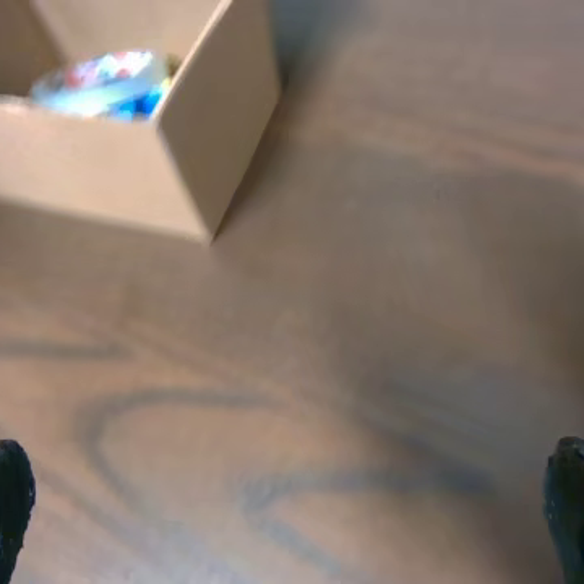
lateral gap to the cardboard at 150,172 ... 7.3 centimetres to the left.
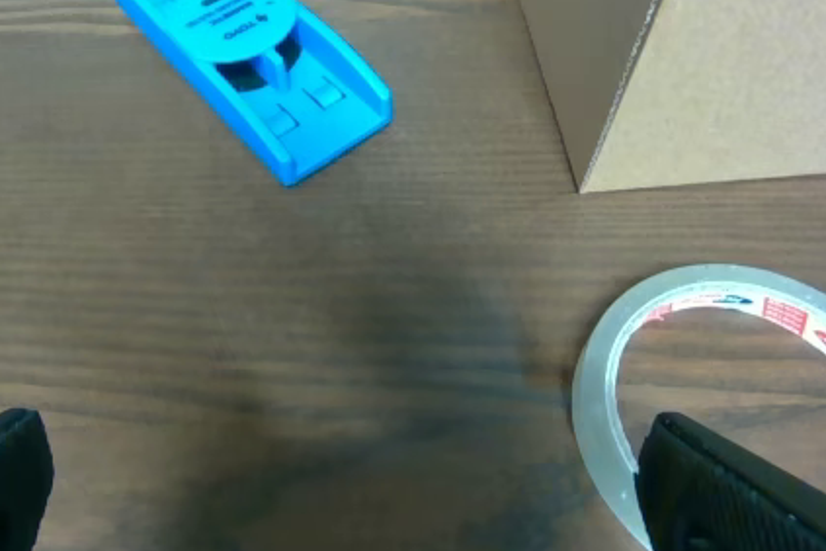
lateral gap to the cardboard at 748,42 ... 11.1 centimetres to the right.
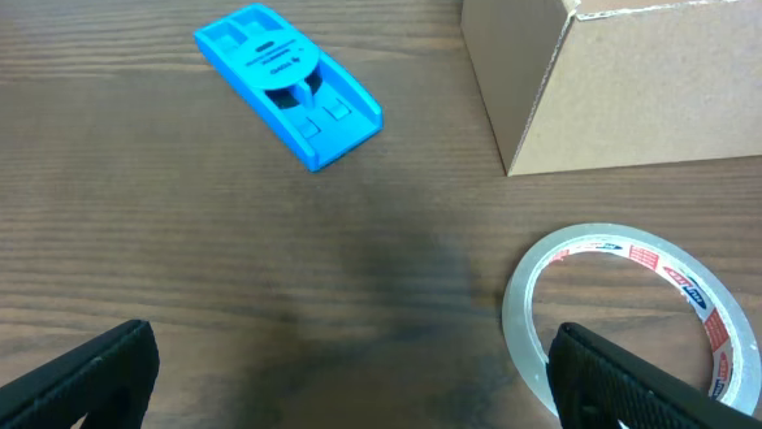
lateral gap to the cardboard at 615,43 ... 10.0 centimetres to the right.
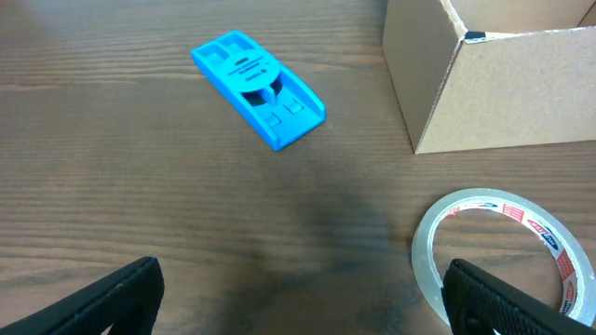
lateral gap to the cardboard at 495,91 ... 11.5 centimetres to the right.
